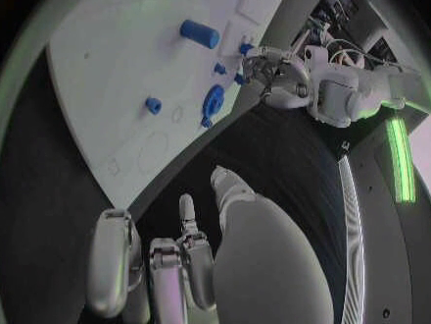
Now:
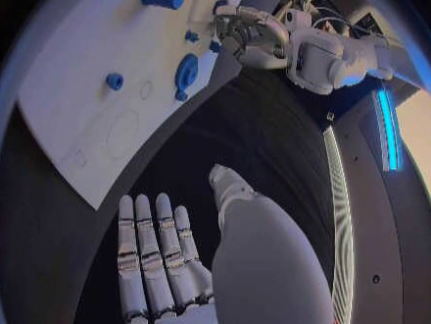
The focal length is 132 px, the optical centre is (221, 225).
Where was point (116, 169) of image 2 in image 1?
[144, 181]
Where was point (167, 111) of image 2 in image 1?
[194, 135]
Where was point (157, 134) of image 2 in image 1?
[182, 154]
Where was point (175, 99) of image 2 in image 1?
[201, 125]
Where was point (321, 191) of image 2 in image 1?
[335, 222]
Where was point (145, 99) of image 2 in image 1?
[176, 123]
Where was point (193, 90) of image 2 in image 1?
[217, 118]
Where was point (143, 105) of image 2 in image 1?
[173, 128]
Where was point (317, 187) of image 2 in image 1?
[331, 216]
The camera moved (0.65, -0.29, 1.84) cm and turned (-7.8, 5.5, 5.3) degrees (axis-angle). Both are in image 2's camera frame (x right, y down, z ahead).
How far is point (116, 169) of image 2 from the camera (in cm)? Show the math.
Match in image 1: (144, 181)
Lens distortion: too large to triangulate
Depth by eye: about 16.9 cm
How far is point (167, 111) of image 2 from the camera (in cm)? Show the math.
Match in image 1: (194, 135)
Lens distortion: too large to triangulate
Depth by eye: about 22.7 cm
